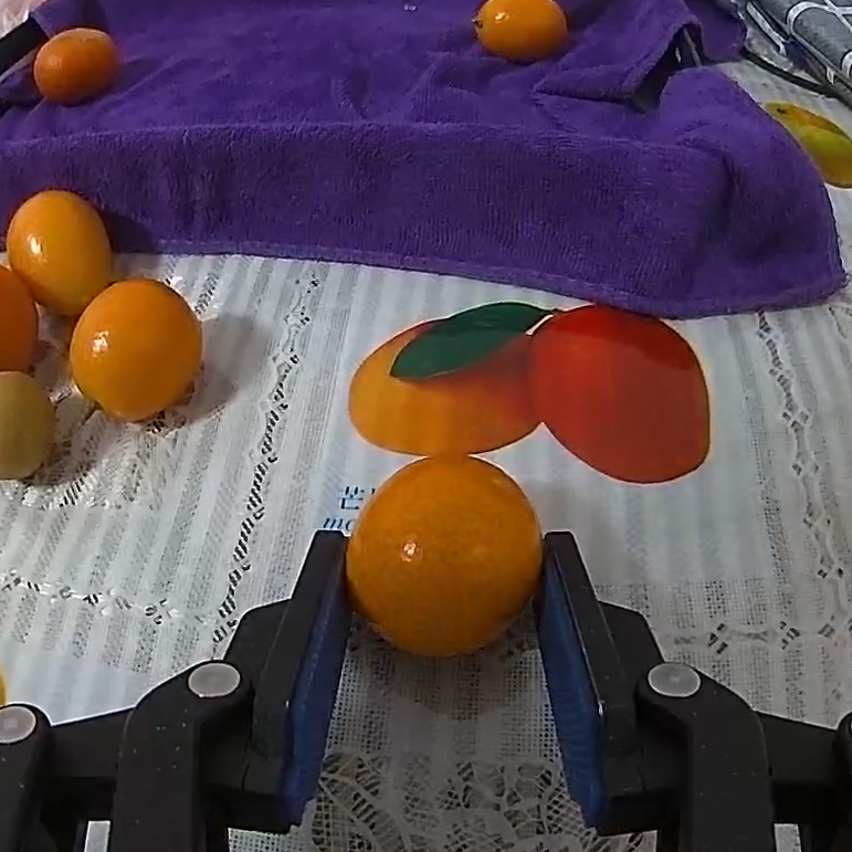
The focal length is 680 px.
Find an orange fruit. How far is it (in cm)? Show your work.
Location: (444, 546)
Endpoints: (378, 630), (511, 478)
Span in the image = sqrt((511 - 378)^2 + (630 - 478)^2) = 202 px
Physical span: about 3.2 cm
Depth = focal length * physical span / span in the image = 680 * 3.2 / 202 = 10.8 cm
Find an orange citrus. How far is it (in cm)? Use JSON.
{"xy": [58, 242], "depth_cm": 16.4}
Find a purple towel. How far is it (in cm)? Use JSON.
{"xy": [309, 103], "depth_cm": 23.8}
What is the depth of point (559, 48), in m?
0.251
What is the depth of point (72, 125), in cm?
24.9
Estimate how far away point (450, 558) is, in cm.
10.0
